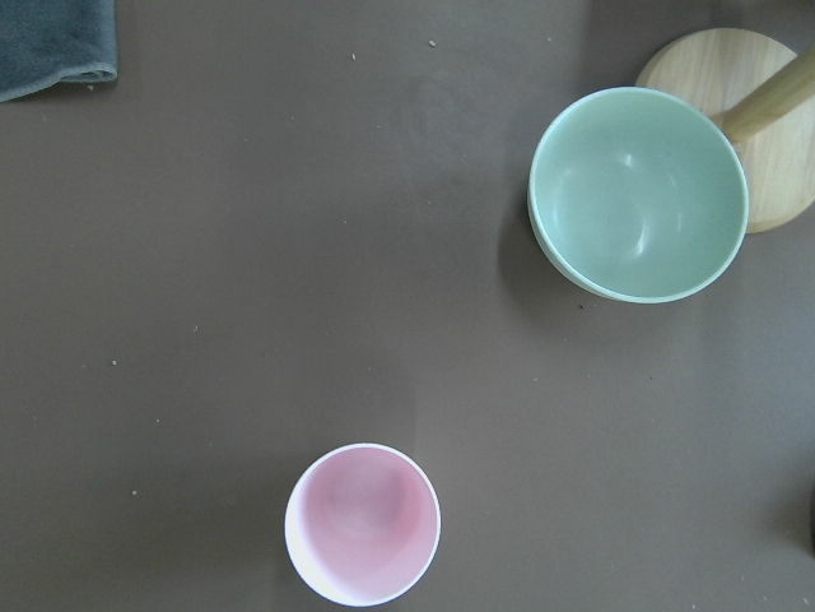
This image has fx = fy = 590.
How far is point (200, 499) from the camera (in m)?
0.365
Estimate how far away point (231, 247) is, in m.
0.390
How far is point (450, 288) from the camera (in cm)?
39.4
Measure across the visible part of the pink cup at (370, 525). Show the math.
Physical size ≈ 7.6 cm
Endpoints: (284, 525), (439, 525)
Apparent size = 439 − 284 = 155 px
